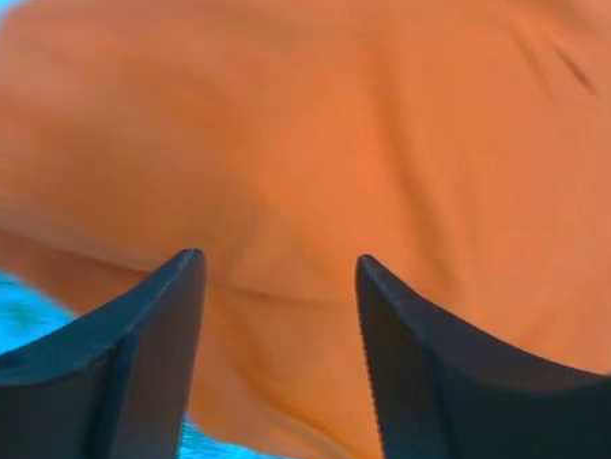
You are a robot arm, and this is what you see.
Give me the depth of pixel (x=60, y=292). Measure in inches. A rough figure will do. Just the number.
9
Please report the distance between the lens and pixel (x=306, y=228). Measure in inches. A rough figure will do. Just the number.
9
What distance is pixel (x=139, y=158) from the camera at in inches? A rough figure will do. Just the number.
8
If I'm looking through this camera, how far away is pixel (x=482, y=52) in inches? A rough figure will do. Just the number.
9
